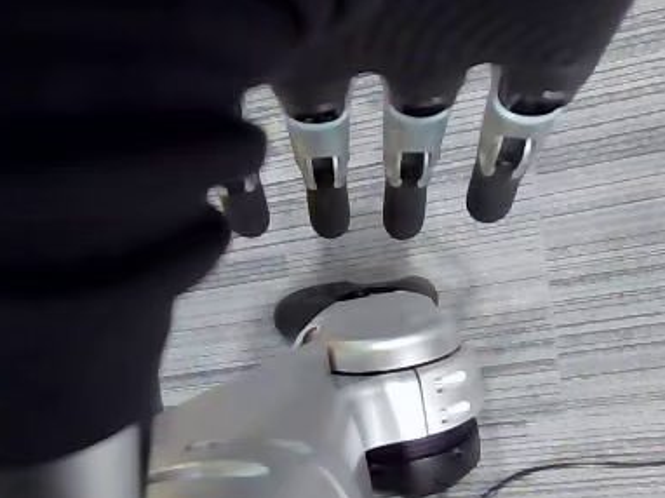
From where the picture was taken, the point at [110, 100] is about 5 cm away.
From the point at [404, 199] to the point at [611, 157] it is 48 cm.
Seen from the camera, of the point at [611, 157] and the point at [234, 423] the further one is the point at [611, 157].
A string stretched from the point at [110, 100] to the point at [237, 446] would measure 14 cm.
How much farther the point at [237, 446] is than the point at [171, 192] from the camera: 11 cm.
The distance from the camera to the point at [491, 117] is 15 cm.
